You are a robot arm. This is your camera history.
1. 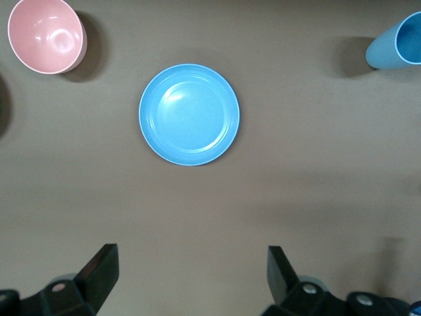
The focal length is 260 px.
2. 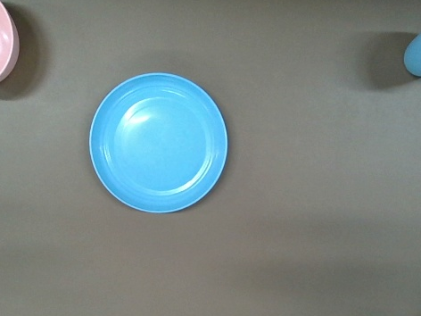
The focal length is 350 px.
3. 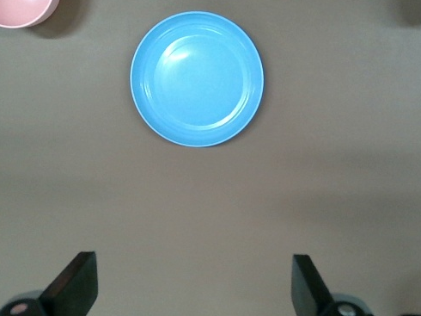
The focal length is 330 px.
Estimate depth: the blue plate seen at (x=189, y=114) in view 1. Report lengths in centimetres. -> 52.0
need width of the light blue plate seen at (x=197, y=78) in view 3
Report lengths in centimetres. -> 20.2
